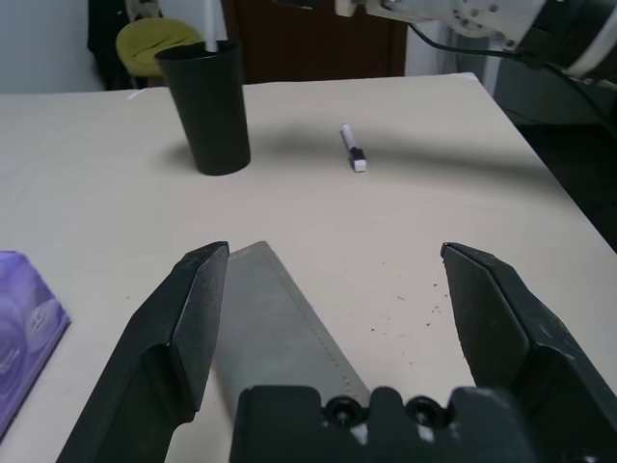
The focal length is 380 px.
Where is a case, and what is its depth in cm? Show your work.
Position in the image: (279, 323)
Endpoints: (219, 383), (317, 316)
Span in pixels = √((317 − 219)² + (383 − 316)²) = 119 px
Physical span ≈ 6.0 cm
Depth = focal length × physical span ÷ span in pixels = 380 × 6.0 ÷ 119 = 19.2 cm
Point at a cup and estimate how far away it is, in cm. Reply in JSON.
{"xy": [207, 111], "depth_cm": 36.1}
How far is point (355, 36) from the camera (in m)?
2.26
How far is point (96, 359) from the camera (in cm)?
22.3
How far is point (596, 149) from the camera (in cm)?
202.1
